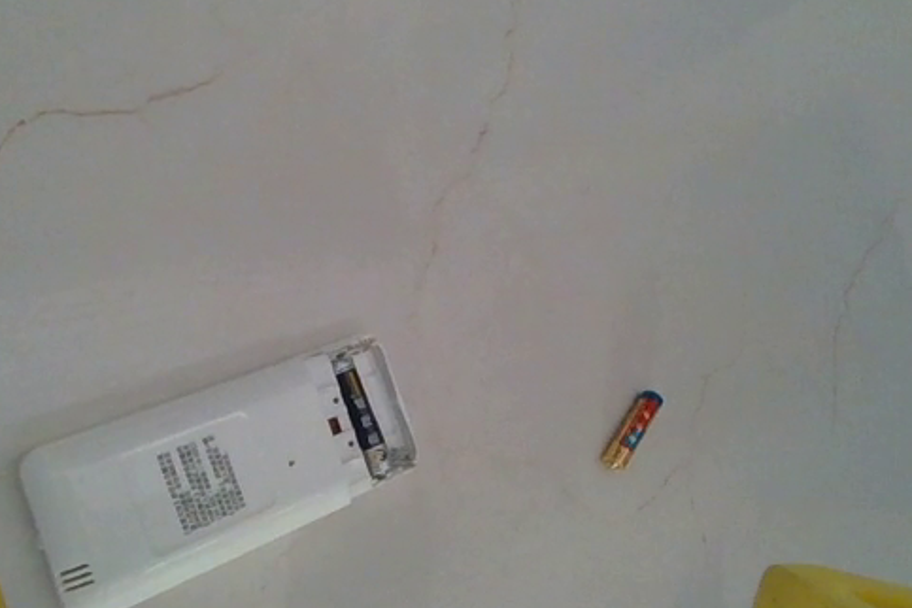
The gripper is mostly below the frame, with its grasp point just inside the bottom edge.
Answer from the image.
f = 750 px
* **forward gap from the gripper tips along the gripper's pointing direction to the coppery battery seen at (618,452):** 19.8 cm
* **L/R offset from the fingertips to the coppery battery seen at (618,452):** right: 10.7 cm
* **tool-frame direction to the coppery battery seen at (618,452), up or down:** down
